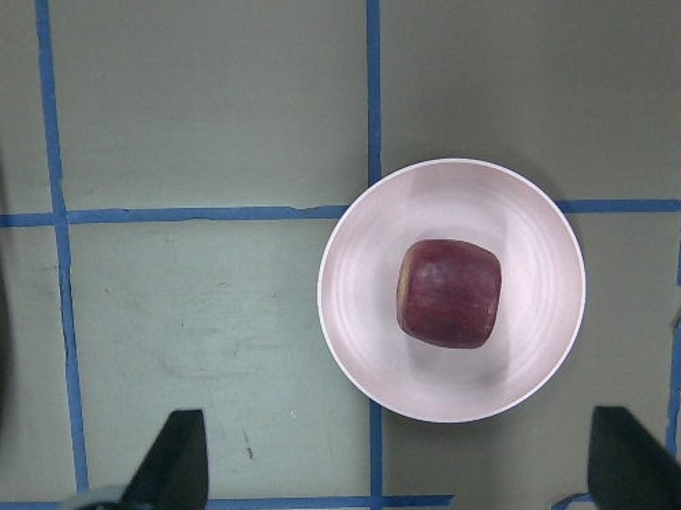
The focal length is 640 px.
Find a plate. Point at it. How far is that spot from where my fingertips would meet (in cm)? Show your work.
Where the fingertips would meet: pixel (396, 425), depth ≈ 15.9 cm
Plate: pixel (477, 203), depth ≈ 47.9 cm
Forward = object depth − fingertip depth = 47.9 − 15.9 = 32.0 cm
Right of the fingertips ≈ 8.4 cm
Down from the fingertips ≈ -8.9 cm
Straight-line distance = √(forward² + right² + down²) = √(32.0² + 8.4² + (-8.9)²) = 34.3 cm
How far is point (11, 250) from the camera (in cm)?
48.8
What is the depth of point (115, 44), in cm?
46.5
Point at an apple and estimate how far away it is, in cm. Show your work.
Position in the image: (450, 279)
Edge pixels: (439, 344), (456, 241)
Apparent span = √((456 − 439)² + (344 − 241)²) = 104 px
True span ≈ 7.1 cm
Distance = focal length × true span / apparent span = 640 × 7.1 / 104 = 43.7 cm
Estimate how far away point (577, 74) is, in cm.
47.2
